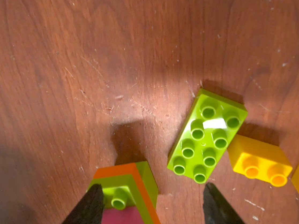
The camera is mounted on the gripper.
Input: Need to align with the loose lime green brick at (x=207, y=135): what's my horizontal and vertical correction, in centimeters?
Output: right: 3.3 cm, up: 1.1 cm
Input: How far is the half-built carrot at (x=125, y=179) from the end of the gripper fingers, in centimeters?
Output: 3.1 cm
Input: What's the lateral misalignment of the yellow brick at (x=260, y=160) relative to the jaws, in centimeters?
Output: right: 6.4 cm
Input: How far is the yellow brick at (x=260, y=160) in front of your fingers, counting only the gripper's forward direction, in centimeters?
Output: 2.1 cm
Input: how far forward along the approach axis is the loose lime green brick at (x=207, y=135) relative to the finger tips
Use centimeters.
Output: 3.3 cm
